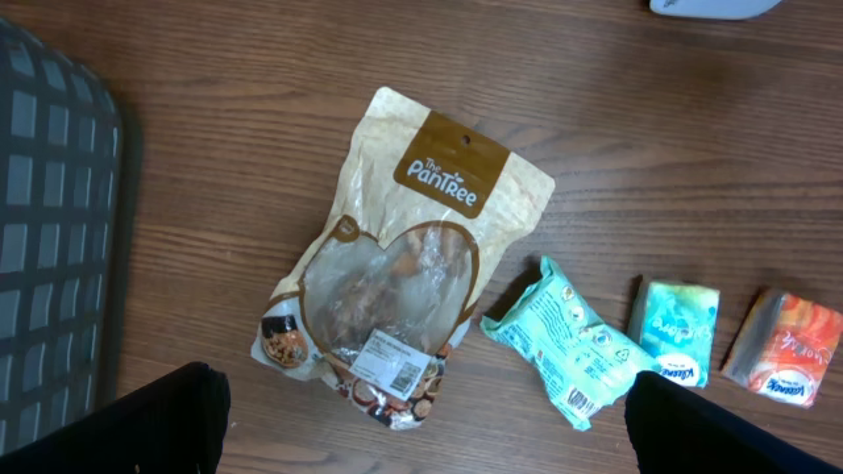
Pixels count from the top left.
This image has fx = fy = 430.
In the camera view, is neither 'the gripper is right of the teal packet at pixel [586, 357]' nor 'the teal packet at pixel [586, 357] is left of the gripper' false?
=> no
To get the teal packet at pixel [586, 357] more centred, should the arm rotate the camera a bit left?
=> no
